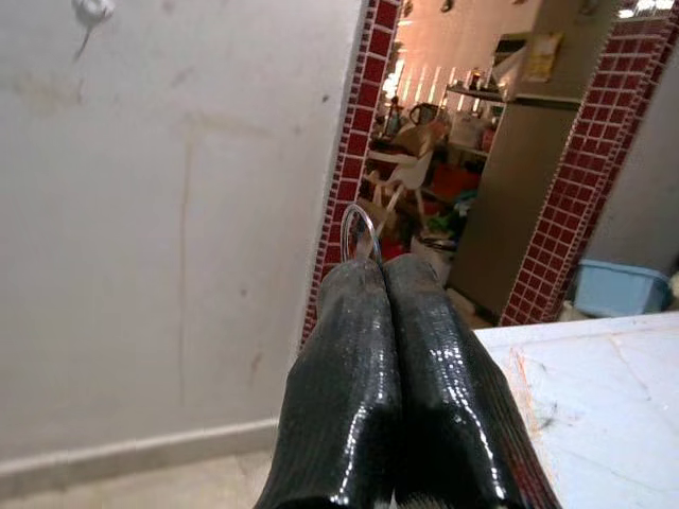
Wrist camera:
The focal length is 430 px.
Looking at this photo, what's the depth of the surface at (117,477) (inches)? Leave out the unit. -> 38.2
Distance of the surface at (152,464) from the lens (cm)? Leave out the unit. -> 99.8
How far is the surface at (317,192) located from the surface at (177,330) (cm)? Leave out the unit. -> 42.5
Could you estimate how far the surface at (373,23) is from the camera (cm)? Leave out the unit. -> 86.0
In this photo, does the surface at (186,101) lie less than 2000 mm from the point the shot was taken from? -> Yes.
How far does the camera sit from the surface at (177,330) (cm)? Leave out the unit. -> 92.2
